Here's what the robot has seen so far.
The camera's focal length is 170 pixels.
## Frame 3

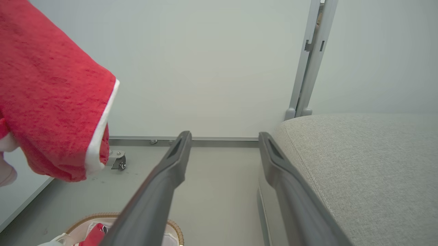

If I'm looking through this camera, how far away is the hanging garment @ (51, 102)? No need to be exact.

13 centimetres

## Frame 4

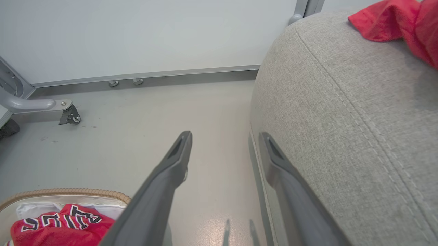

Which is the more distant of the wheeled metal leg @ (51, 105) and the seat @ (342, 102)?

the wheeled metal leg

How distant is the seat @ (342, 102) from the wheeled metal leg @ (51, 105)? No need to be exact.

75 centimetres

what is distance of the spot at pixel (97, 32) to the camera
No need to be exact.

48 centimetres

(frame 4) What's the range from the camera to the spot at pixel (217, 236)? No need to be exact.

36 centimetres

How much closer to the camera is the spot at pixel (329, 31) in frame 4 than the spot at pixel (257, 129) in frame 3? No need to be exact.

58 centimetres

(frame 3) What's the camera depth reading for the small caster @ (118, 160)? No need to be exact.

72 centimetres

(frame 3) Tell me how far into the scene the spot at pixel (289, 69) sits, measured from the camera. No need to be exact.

63 centimetres

